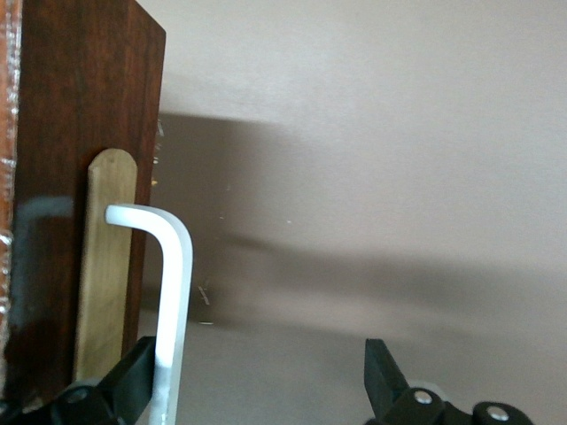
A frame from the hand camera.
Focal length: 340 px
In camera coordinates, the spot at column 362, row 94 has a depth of 253 millimetres.
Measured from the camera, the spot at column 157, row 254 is 289 millimetres away.
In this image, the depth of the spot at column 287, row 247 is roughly 272 millimetres.
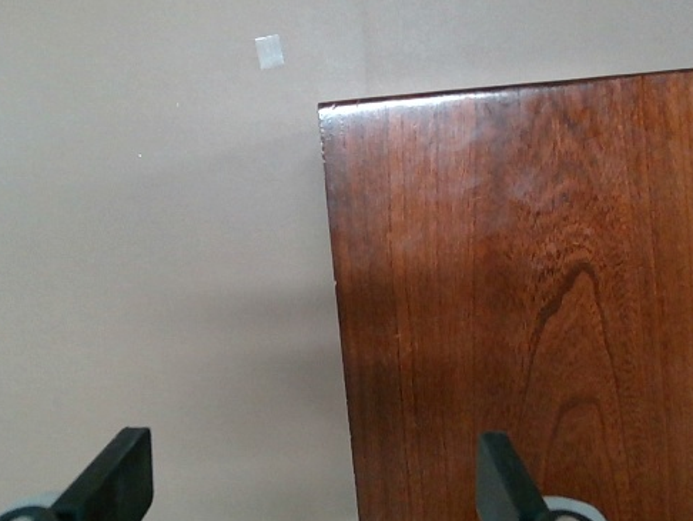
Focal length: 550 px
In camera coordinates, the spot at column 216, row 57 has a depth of 532 millimetres.
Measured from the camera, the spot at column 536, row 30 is 518 millimetres away.
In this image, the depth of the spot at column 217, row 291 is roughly 575 millimetres.
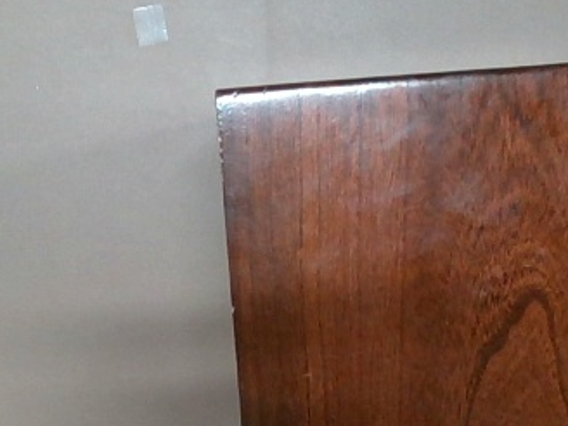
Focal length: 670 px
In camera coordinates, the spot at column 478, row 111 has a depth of 347 millimetres.
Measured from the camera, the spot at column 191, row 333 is 560 millimetres away.
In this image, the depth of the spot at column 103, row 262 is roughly 552 millimetres.
